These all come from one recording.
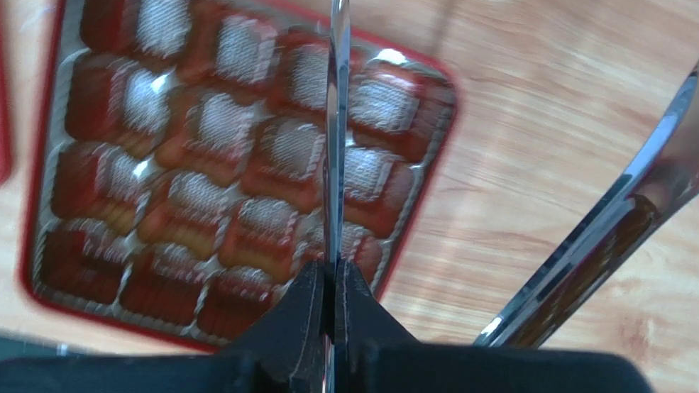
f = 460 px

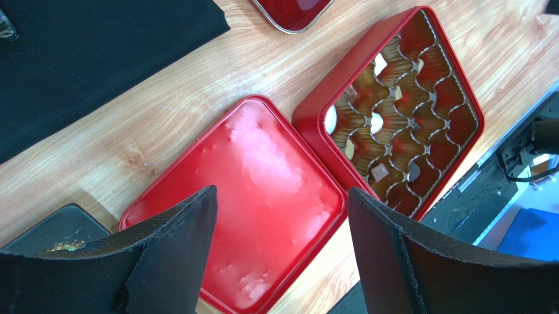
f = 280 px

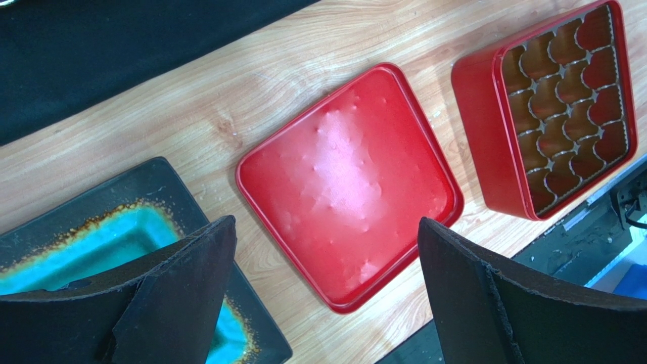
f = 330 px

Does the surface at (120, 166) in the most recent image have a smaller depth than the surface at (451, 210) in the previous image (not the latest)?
Yes
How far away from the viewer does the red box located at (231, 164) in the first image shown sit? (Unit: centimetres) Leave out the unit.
23.9
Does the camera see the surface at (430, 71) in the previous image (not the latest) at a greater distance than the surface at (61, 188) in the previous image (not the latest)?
Yes
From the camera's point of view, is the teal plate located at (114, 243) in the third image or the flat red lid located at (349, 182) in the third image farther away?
flat red lid
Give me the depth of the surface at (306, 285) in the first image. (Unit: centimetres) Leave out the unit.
11.4
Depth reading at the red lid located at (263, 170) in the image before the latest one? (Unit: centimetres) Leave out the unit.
29.9
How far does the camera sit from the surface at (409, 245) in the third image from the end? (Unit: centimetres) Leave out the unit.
29.8
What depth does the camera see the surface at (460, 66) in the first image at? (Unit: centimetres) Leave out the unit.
26.5
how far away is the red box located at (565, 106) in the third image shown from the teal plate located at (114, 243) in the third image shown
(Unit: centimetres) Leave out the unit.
44.4
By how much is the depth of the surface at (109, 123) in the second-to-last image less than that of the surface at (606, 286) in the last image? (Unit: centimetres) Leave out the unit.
25.7
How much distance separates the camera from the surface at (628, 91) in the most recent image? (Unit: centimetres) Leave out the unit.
36.9
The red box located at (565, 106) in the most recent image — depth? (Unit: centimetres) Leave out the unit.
34.8
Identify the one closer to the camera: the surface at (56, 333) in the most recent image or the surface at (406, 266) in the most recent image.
surface at (56, 333) in the most recent image
